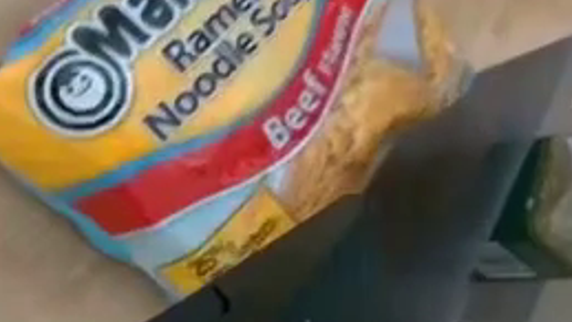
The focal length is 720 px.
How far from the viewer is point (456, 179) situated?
0.234 metres

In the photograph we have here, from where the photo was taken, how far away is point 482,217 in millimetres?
226

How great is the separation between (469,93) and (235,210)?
0.105 metres

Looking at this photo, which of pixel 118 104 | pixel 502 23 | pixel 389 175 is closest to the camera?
pixel 118 104

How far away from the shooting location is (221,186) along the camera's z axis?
0.205 meters

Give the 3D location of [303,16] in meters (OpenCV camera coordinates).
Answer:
(0.006, -0.044, 0.218)

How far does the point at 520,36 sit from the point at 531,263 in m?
0.180

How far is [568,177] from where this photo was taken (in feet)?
0.752

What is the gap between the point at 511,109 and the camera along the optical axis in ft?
0.831

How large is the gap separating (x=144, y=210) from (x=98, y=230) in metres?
0.018

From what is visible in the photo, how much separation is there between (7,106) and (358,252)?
118 millimetres

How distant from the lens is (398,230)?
22.4cm

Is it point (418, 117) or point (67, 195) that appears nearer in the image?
point (67, 195)

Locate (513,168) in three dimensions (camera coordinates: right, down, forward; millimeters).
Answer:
(78, 3, 238)

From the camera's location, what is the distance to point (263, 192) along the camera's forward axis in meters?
0.211

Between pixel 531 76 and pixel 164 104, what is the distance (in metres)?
0.142

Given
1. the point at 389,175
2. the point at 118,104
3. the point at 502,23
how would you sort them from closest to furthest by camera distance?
the point at 118,104
the point at 389,175
the point at 502,23

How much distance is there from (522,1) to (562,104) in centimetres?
15.7

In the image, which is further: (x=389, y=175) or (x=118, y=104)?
(x=389, y=175)

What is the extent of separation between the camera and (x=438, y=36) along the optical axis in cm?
24.7

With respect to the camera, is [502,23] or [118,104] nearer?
[118,104]

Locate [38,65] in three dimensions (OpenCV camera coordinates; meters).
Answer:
(-0.057, -0.024, 0.188)

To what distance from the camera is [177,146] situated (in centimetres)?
19.9
